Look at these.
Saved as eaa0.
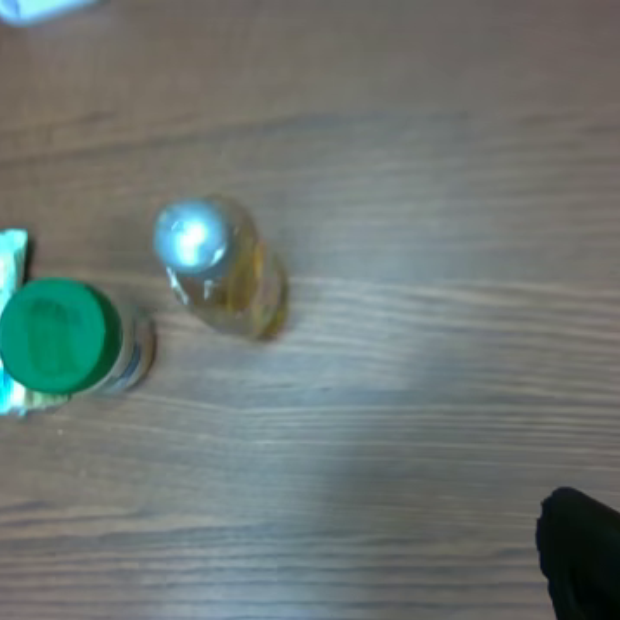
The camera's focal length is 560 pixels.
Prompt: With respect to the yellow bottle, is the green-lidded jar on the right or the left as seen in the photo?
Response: left

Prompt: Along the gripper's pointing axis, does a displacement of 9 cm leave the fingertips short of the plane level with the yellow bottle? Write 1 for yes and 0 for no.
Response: 1

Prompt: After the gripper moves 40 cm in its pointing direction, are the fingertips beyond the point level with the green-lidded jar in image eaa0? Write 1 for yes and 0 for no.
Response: 1

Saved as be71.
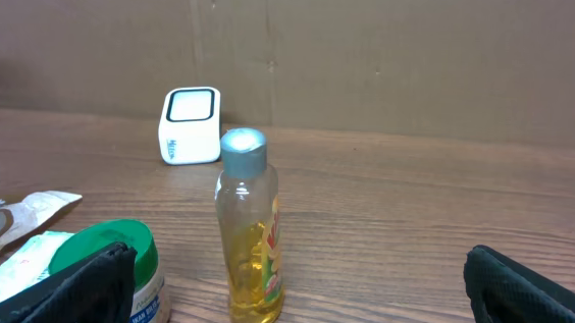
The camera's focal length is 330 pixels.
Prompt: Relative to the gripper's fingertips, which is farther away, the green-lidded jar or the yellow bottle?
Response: green-lidded jar

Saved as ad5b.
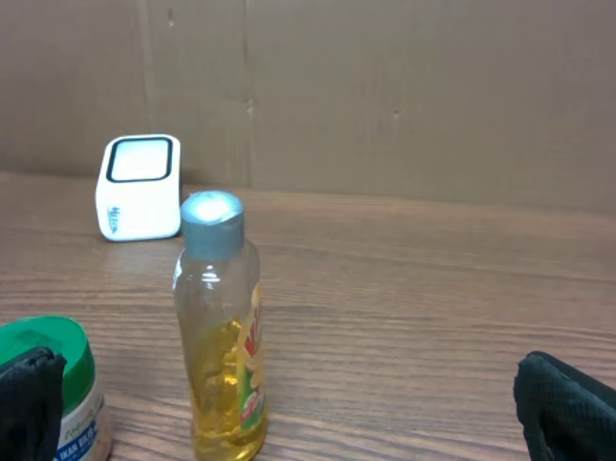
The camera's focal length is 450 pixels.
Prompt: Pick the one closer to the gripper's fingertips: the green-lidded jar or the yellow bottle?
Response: yellow bottle

